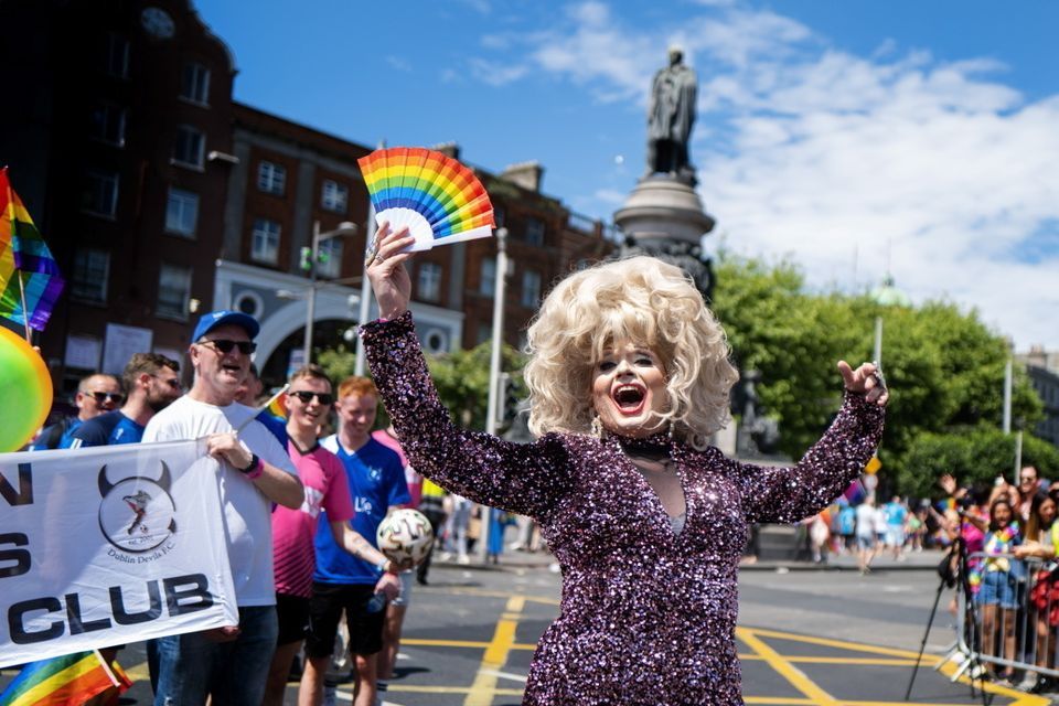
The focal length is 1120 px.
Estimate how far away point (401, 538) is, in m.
5.48
